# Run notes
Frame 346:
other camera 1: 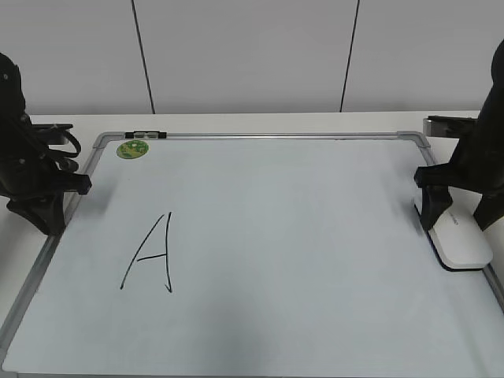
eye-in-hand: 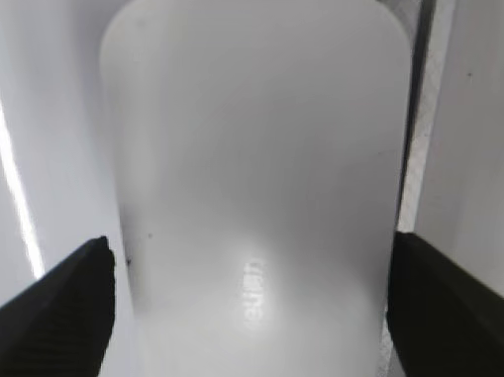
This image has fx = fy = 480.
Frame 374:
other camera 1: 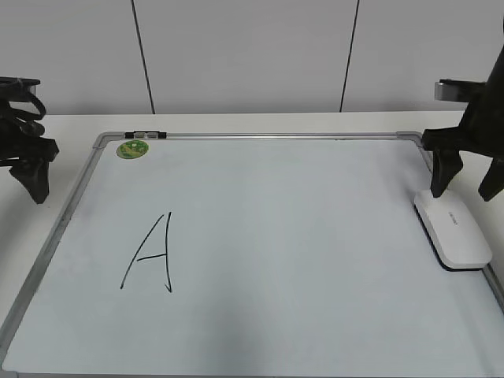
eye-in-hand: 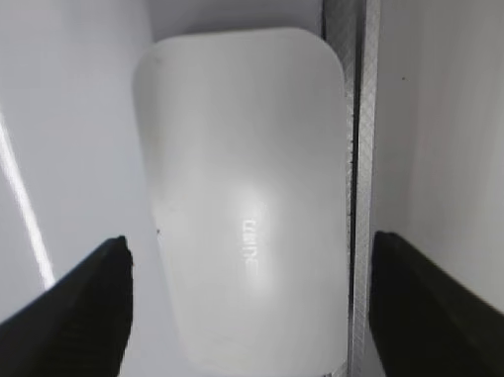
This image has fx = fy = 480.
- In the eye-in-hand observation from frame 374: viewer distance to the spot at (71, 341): 8.4 cm.
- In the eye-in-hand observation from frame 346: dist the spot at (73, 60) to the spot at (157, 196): 5.8 cm.
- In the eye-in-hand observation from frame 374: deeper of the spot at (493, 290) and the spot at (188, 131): The spot at (493, 290).
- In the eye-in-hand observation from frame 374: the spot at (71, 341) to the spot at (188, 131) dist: 8.5 cm.
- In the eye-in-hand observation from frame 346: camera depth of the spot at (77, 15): 13.8 cm.
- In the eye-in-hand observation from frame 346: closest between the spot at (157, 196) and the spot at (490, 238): The spot at (157, 196).
